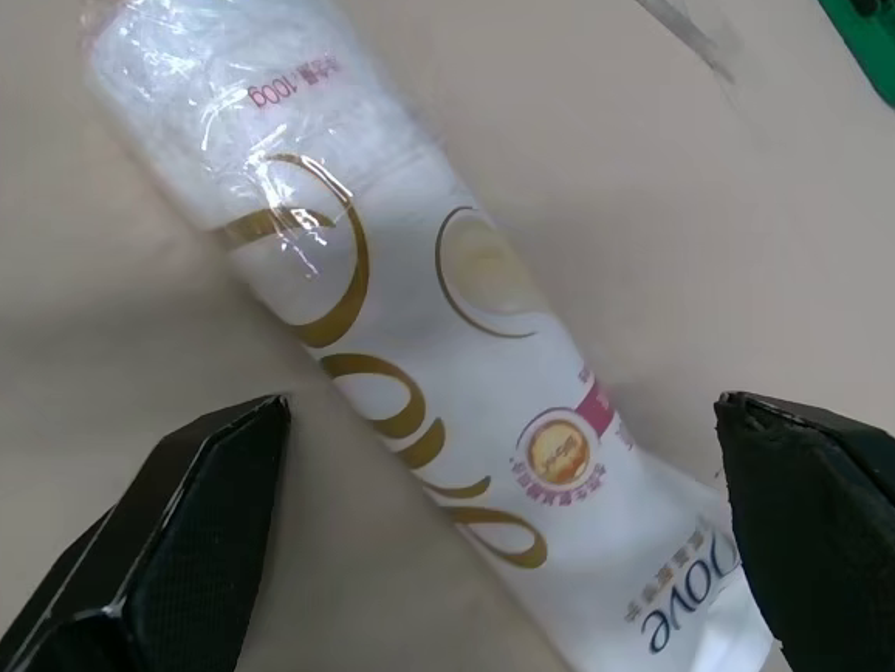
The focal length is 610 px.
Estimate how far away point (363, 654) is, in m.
0.095
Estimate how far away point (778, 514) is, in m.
0.080
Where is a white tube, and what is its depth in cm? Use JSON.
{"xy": [417, 358], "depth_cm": 9.9}
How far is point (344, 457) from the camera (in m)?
0.106
